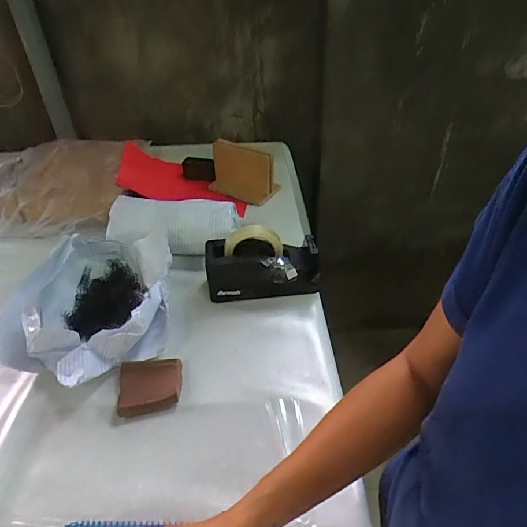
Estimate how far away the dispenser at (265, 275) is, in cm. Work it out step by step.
Edge pixels: (206, 272), (318, 266)
Real span ≈ 20.2 cm
Span in the image = √((318 - 206)² + (272 - 266)²) = 112 px
Focal length ≈ 410 px
Depth = focal length × real span / span in the image = 410 × 20.2 / 112 = 73.9 cm
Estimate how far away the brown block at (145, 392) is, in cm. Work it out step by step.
Edge pixels: (119, 388), (181, 388)
Real span ≈ 9.3 cm
Span in the image = 181 - 119 = 62 px
Depth = focal length × real span / span in the image = 410 × 9.3 / 62 = 61.5 cm
